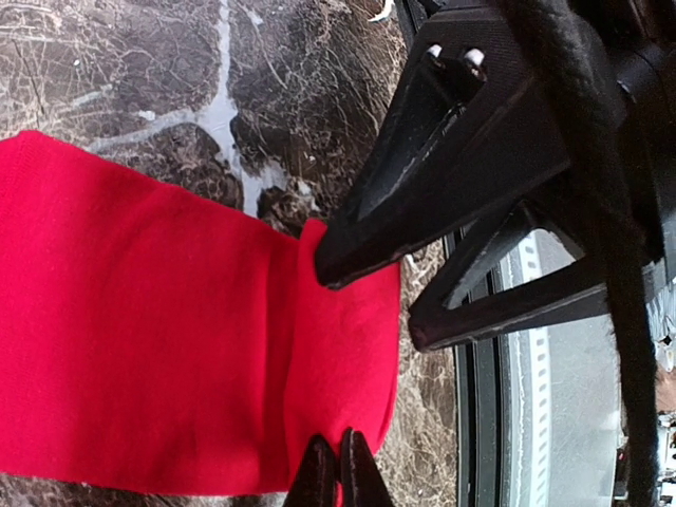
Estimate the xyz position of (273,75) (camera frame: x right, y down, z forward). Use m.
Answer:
(-0.021, -0.069, 0.126)

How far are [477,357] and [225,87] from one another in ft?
0.55

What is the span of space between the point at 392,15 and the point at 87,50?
190 millimetres

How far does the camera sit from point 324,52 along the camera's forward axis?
0.15 metres

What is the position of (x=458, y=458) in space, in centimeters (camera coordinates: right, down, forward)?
(6.2, 9.8, 14.8)

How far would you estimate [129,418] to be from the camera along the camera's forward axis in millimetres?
71

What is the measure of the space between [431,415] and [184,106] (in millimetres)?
151

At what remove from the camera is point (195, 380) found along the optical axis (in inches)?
3.30

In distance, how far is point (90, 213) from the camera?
0.07m

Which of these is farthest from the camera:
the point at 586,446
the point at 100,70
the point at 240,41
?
the point at 586,446

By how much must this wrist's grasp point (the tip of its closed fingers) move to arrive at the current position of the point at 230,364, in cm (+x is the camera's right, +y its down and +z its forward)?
(-2.8, -2.3, 0.0)

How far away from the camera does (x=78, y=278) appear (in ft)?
0.23

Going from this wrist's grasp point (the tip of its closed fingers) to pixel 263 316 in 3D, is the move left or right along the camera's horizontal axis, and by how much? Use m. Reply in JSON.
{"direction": "left", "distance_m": 0.021}

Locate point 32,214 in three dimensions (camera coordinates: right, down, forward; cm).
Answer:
(-6.9, -0.9, 6.5)

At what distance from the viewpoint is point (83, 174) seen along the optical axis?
2.93 inches

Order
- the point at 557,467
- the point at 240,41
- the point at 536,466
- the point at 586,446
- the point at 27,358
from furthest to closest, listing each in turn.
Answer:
the point at 586,446 → the point at 557,467 → the point at 536,466 → the point at 240,41 → the point at 27,358

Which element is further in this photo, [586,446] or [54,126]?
[586,446]

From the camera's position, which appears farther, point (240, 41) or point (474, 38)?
point (240, 41)

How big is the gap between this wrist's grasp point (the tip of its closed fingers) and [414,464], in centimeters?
6.1

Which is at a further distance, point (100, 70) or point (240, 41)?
point (240, 41)

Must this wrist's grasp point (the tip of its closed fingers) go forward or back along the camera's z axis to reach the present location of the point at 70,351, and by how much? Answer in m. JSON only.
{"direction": "back", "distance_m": 0.025}

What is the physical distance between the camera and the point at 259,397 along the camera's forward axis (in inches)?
3.67

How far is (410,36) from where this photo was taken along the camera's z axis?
8.11 inches

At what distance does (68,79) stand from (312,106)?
90 mm

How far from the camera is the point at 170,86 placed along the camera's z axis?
0.10 metres

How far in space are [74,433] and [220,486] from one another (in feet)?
0.13

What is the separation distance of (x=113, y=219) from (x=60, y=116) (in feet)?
0.12
